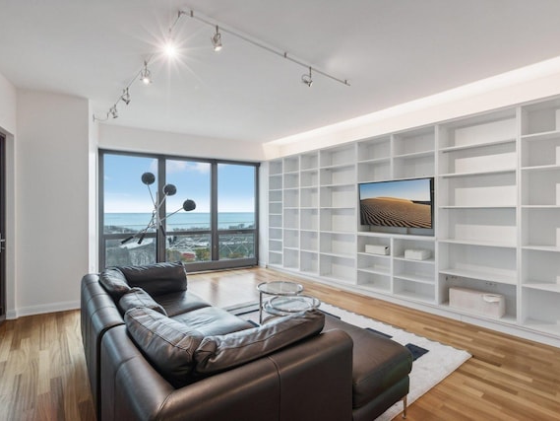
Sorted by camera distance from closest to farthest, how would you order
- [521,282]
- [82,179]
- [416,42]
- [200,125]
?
[416,42], [521,282], [82,179], [200,125]

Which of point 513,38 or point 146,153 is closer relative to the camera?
point 513,38

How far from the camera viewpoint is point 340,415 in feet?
5.02

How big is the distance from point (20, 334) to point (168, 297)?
1613mm

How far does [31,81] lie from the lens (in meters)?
3.52

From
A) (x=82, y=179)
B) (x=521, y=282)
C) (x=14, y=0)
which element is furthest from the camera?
(x=82, y=179)

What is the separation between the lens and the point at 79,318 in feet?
12.2

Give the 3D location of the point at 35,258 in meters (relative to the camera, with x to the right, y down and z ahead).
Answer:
(-2.95, 0.59, 3.87)

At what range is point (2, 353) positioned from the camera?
2850mm

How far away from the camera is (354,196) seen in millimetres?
5178

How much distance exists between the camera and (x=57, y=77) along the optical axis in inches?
134

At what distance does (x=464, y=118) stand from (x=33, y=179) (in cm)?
515

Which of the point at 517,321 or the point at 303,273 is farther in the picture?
the point at 303,273

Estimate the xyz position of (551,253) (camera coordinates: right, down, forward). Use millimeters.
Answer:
(2793, 445, 3109)

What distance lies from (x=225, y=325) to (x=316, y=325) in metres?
1.06

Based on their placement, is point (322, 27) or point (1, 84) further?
point (1, 84)

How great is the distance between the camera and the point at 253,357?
1.30m

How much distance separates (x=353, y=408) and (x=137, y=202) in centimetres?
521

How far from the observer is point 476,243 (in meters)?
3.39

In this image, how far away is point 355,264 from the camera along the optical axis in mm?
4820

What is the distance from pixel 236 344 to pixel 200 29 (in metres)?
2.29

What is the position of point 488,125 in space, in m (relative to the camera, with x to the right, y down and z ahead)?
(2.46, -1.00, 3.59)

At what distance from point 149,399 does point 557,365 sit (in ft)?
10.4
